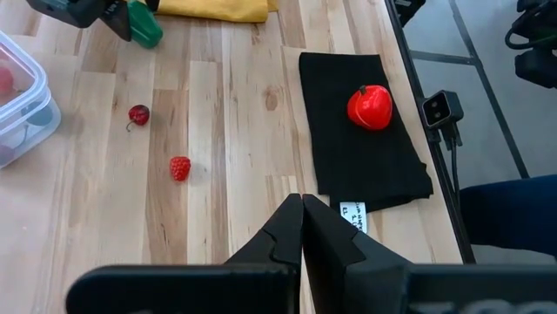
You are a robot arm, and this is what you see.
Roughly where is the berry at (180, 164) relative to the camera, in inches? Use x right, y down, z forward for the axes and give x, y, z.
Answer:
-4.3, 0.2, 12.3
